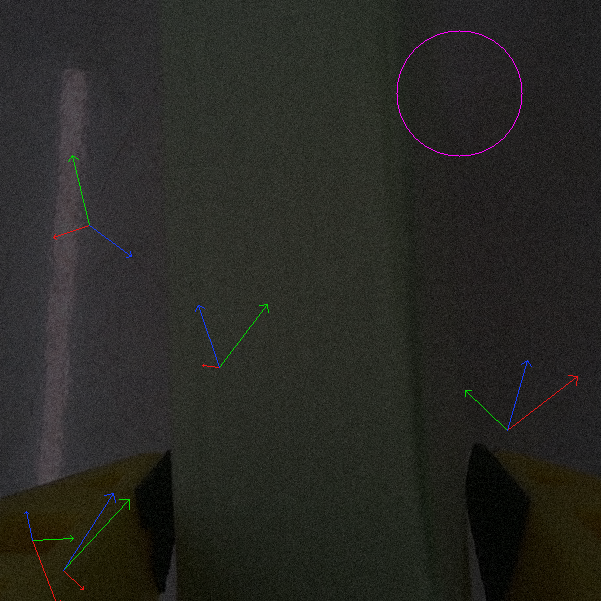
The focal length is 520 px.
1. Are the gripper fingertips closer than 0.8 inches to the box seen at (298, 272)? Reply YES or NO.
NO
